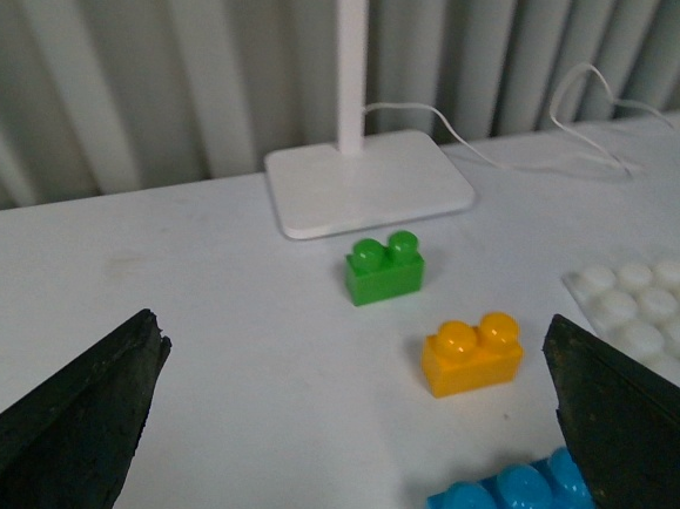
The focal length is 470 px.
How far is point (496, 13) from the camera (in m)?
0.571
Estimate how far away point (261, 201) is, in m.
0.576
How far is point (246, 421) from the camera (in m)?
0.352
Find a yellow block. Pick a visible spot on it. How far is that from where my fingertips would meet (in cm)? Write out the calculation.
Where the fingertips would meet: at (351, 326), depth: about 10.2 cm
Yellow block: at (473, 353), depth: about 33.0 cm
Forward = object depth - fingertip depth = 33.0 - 10.2 = 22.8 cm
Right of the fingertips: about 11.0 cm
Down from the fingertips: about 6.1 cm
Straight-line distance = sqrt(forward^2 + right^2 + down^2) = sqrt(22.8^2 + 11.0^2 + 6.1^2) = 26.0 cm
